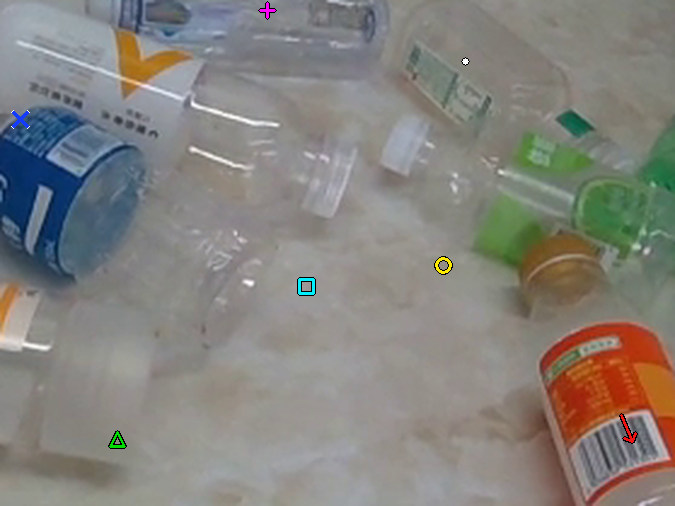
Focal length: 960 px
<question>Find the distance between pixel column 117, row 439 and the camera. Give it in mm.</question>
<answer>Around 346 millimeters.</answer>
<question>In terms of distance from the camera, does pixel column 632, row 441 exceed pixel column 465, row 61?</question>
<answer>Nope.</answer>
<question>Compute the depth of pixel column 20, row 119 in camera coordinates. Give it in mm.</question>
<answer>Around 404 millimeters.</answer>
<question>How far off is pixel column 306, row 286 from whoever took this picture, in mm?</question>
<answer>Around 465 millimeters.</answer>
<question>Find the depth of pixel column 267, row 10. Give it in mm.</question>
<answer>Around 566 millimeters.</answer>
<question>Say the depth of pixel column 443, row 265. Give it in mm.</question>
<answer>Around 503 millimeters.</answer>
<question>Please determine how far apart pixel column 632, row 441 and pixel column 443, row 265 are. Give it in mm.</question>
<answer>Around 157 millimeters.</answer>
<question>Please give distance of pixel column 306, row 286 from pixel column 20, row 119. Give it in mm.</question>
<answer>Around 154 millimeters.</answer>
